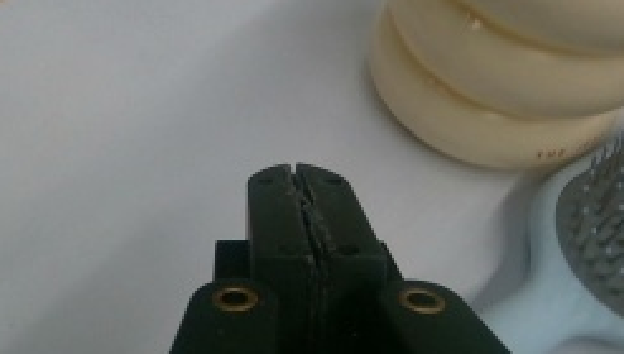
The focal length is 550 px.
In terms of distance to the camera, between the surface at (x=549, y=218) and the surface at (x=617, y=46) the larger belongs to the surface at (x=549, y=218).
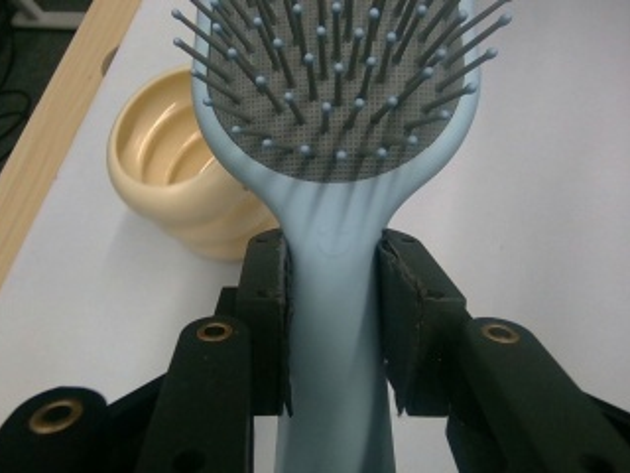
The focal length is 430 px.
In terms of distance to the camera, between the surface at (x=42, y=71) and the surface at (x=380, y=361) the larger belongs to the surface at (x=42, y=71).
